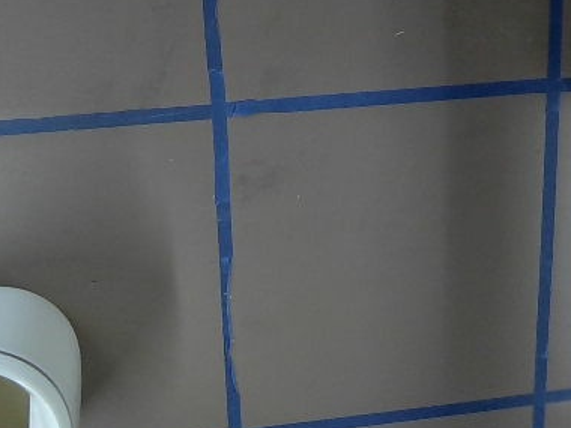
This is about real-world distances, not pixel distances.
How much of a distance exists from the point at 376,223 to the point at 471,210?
7.0 centimetres

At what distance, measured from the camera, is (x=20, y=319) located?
0.397 m

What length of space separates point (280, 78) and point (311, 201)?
88mm

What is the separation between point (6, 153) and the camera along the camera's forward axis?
0.434 meters

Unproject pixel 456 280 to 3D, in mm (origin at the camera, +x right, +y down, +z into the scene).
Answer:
(123, 48, 521)

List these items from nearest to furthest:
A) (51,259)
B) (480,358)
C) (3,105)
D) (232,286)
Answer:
(3,105), (51,259), (232,286), (480,358)

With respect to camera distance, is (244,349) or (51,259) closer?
(51,259)

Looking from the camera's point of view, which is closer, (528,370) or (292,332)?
(292,332)

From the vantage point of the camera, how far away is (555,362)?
21.82 inches

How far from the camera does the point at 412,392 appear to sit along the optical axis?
0.535m

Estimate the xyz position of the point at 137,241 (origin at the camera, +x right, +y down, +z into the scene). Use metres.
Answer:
(-0.100, 0.018, 0.465)

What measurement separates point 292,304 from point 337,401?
3.38 inches

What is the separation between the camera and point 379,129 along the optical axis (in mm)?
483

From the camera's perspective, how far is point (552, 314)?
544 mm

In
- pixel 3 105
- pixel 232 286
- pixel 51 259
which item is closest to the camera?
pixel 3 105

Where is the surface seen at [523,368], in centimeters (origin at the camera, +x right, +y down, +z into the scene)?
(18.0, 11.8, 55.0)

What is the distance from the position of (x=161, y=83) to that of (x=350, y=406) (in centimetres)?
27.5

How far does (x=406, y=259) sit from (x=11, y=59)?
0.302 metres

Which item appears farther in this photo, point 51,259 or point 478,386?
point 478,386

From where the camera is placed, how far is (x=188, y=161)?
18.13 inches

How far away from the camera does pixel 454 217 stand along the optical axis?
0.509 m

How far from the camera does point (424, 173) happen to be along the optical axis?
49.7 centimetres

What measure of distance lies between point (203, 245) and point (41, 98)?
145 mm
